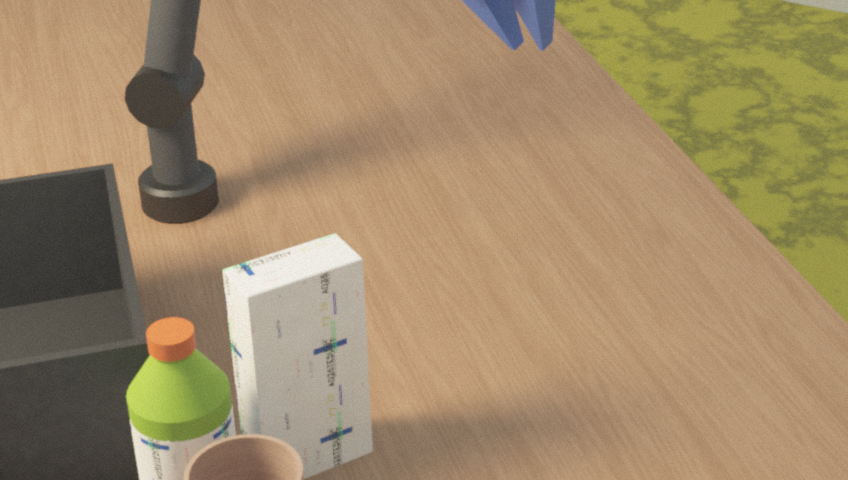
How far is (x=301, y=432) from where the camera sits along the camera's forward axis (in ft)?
3.335

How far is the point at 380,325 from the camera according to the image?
1.197 meters

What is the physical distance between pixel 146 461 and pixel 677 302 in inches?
18.96

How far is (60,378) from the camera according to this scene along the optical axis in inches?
38.37

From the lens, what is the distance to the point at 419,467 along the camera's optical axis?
1047 millimetres

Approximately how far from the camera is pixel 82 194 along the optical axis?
119.1 centimetres

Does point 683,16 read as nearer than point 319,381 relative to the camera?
No

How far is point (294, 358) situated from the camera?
0.982 metres

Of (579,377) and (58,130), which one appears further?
(58,130)

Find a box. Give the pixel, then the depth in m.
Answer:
[303, 350], 0.983 m

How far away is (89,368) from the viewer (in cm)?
97.7

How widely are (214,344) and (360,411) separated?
7.59 inches

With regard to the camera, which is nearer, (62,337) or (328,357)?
(328,357)

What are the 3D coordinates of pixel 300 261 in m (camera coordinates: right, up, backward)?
(-0.082, -0.014, -0.972)

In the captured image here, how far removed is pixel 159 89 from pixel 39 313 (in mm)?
219

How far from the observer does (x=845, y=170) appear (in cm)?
310.3

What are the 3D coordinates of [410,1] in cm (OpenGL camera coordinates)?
(-1.6, 28.9, -177.0)

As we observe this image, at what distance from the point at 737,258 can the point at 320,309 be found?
1.488 feet
